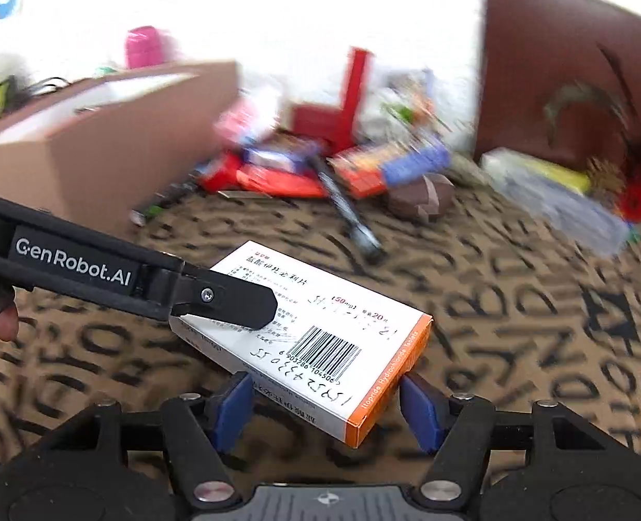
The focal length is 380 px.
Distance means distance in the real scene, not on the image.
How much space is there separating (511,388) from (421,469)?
0.073m

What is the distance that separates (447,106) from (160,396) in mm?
461

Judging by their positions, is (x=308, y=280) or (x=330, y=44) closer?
(x=308, y=280)

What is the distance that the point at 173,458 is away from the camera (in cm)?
6.4

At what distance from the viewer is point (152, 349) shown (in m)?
0.215

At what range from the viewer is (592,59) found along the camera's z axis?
1.084 ft

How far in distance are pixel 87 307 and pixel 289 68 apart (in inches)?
16.86

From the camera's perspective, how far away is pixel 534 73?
0.377 meters

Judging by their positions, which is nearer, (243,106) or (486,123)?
(243,106)

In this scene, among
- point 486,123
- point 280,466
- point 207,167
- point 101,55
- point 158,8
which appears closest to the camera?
point 280,466

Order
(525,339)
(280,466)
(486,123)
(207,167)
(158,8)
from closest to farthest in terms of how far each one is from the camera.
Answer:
(280,466) < (525,339) < (207,167) < (486,123) < (158,8)

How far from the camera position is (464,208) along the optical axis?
34.4cm

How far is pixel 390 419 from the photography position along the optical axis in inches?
6.99

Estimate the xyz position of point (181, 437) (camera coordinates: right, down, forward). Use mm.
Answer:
(-30, 37, 73)

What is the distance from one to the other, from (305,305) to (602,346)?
0.200 m

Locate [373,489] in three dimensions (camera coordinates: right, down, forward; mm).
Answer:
(9, 38, 56)

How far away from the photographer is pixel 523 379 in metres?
0.190

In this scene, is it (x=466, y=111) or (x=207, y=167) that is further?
(x=466, y=111)

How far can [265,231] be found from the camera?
31.6 centimetres

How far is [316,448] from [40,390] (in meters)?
0.172

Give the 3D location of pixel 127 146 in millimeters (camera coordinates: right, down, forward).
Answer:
(-172, -104, 306)

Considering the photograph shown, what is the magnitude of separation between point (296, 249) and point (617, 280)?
26.9cm

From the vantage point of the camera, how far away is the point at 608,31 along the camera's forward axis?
0.300 m
